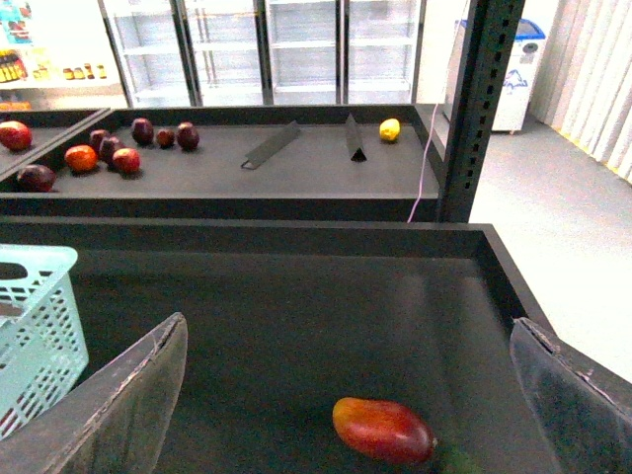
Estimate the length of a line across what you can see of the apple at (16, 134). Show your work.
Real size ~ 9.7 cm
Endpoints: (16, 121), (16, 150)
Apparent size = 150 - 121 = 29 px
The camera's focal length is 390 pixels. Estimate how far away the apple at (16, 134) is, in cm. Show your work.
Depth = focal length * real size / apparent size = 390 * 9.7 / 29 = 130.4 cm
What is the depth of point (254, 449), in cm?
47.8
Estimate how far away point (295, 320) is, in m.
0.671
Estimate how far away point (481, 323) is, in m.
0.657
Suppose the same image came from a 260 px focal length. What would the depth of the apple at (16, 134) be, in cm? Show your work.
Depth = focal length * real size / apparent size = 260 * 9.7 / 29 = 87.0 cm
